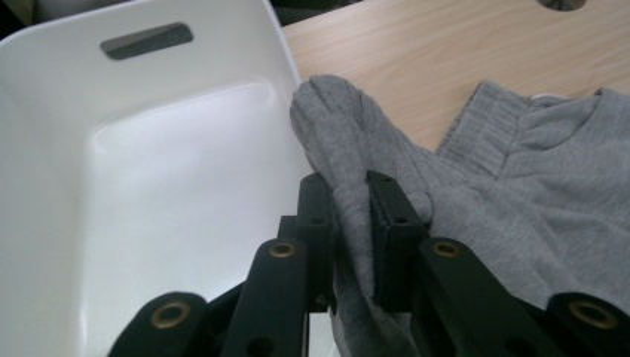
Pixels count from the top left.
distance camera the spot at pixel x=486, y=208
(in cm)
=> 21.0cm
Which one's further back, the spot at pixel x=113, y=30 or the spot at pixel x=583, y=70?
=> the spot at pixel x=583, y=70
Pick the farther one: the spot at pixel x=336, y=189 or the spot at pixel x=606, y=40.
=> the spot at pixel x=606, y=40
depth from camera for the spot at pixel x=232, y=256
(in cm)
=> 24.0cm
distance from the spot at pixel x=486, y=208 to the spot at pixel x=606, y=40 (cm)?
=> 23.5cm
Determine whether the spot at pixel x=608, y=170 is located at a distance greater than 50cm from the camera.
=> no
